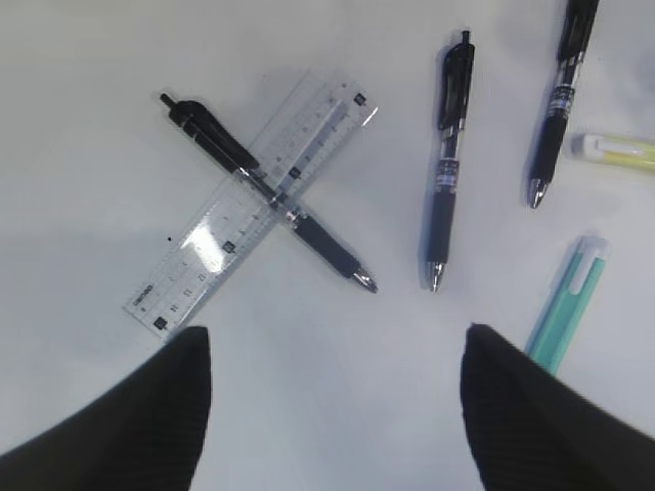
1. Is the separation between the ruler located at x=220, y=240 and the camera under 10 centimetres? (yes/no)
no
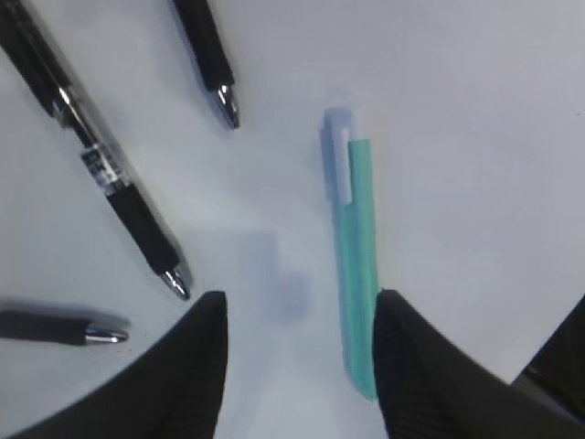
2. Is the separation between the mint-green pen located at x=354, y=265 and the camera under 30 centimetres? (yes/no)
yes
